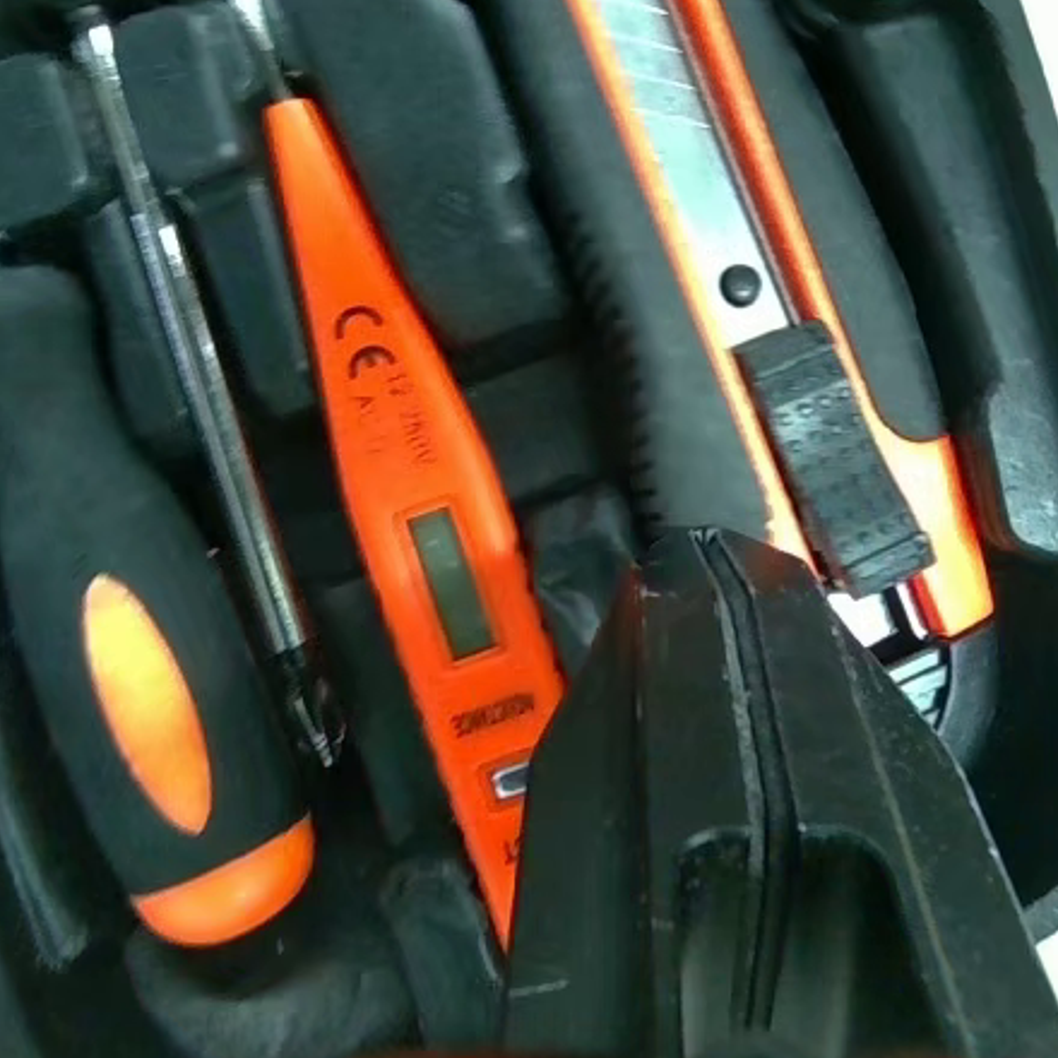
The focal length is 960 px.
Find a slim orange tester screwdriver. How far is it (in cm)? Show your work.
Pixel: (405, 465)
Opposite edges: (337, 462), (471, 414)
Size in the image = √((471 - 337)² + (462 - 414)²) = 142 px
True size ≈ 1.5 cm
Depth = focal length × true size / size in the image = 960 × 1.5 / 142 = 10.1 cm
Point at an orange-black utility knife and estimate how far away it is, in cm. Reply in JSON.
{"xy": [763, 246], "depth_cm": 10.5}
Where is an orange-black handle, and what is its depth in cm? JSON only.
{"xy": [126, 657], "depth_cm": 10.4}
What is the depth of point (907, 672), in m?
0.11
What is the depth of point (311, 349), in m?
0.10
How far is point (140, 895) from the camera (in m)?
0.10
